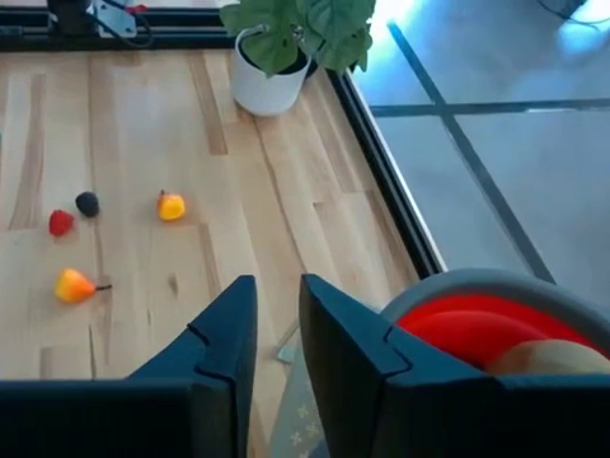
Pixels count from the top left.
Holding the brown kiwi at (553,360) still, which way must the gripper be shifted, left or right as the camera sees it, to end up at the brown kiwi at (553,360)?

right

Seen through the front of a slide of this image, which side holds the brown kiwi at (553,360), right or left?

right

